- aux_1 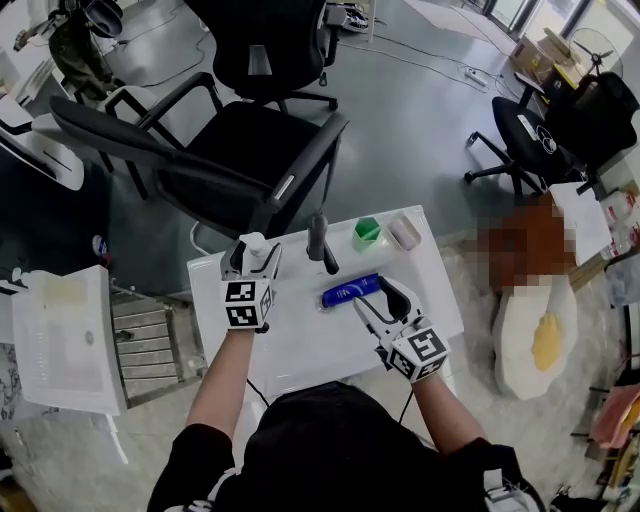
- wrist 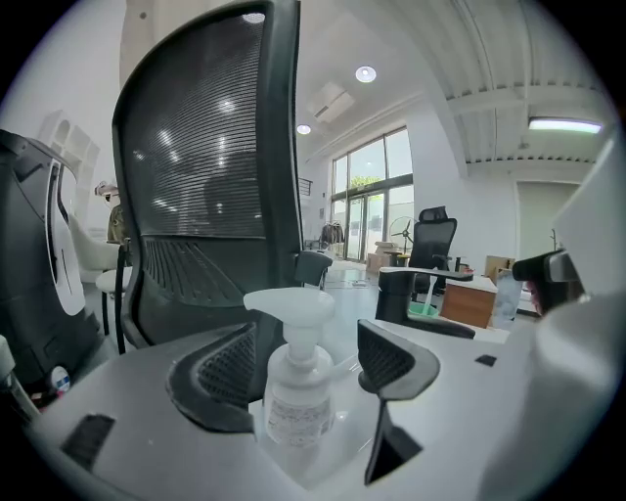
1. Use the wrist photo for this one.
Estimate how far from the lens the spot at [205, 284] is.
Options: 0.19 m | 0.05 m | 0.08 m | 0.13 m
0.19 m
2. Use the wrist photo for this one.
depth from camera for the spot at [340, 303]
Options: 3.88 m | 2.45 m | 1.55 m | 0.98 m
1.55 m
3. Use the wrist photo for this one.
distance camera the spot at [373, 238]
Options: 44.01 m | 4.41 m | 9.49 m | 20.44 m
4.41 m
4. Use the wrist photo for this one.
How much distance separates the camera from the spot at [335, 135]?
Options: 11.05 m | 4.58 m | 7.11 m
4.58 m
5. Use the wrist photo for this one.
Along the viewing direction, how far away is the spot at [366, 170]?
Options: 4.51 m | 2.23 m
4.51 m
